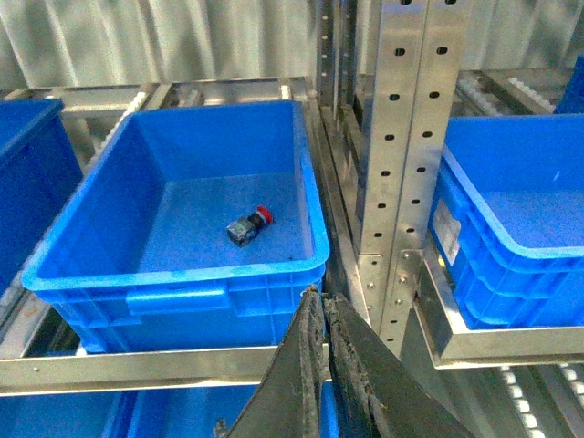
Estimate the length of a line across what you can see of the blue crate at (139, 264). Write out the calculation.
Actual size ~ 32.8 cm
Opposite edges: (44, 239), (322, 219)
Size in the image = sqrt((322 - 44)**2 + (239 - 219)**2) = 279 px
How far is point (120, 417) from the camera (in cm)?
65.1
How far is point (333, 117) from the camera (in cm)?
104.4
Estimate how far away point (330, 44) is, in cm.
104.4
